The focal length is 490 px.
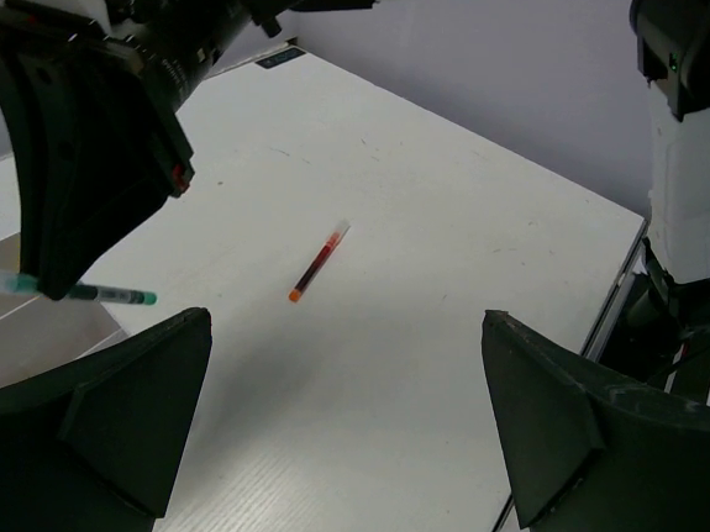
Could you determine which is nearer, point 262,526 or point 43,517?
point 43,517

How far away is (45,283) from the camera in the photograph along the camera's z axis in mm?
241

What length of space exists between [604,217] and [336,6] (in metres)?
0.587

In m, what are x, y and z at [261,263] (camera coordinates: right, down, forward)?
(-0.108, -0.003, 0.559)

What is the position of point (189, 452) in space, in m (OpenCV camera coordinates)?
(-0.140, 0.158, 0.410)

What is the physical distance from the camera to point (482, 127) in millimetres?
843

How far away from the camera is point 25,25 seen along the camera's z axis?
0.199 metres

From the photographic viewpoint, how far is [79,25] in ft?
0.648

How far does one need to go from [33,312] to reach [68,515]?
341 millimetres

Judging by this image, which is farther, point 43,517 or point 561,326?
point 561,326

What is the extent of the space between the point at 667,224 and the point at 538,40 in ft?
1.418

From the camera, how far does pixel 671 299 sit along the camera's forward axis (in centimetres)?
45.8

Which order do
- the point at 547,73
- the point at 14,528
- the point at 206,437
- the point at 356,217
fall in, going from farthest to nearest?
the point at 547,73
the point at 356,217
the point at 206,437
the point at 14,528

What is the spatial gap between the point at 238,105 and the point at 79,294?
1.861ft

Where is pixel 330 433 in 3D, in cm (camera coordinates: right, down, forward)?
(-2.2, 15.2, 43.7)

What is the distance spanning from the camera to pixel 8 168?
60.6cm

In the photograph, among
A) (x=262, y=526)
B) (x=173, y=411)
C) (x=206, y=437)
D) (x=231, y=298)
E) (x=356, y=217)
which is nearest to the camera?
(x=173, y=411)

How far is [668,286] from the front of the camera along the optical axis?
45.1 cm

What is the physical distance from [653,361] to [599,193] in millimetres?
344

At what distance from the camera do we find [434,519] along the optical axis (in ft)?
1.313

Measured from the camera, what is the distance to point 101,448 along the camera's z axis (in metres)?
0.090

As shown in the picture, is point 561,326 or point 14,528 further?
point 561,326

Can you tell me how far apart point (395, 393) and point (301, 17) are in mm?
800
